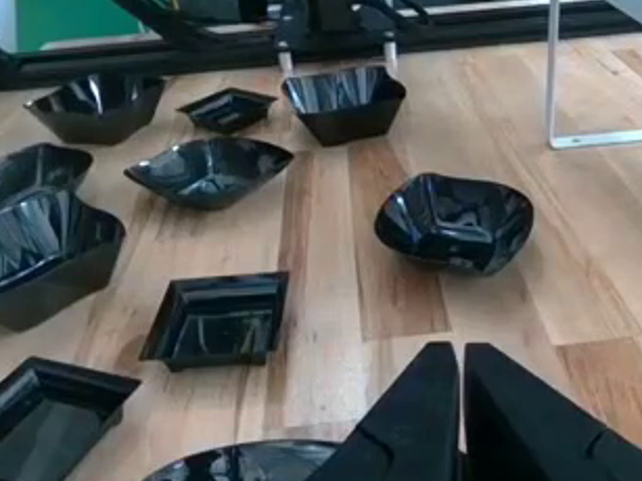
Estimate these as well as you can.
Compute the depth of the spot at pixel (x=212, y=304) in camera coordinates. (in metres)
That's 0.358m.
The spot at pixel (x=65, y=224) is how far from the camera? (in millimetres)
Roughly 404mm from the viewpoint.
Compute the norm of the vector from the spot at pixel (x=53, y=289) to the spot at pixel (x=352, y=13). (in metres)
roughly 0.454m
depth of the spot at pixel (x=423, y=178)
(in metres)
Maybe 0.400m.
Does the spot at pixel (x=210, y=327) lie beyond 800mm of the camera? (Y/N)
N
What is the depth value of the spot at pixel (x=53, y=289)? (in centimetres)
37.4cm, roughly.
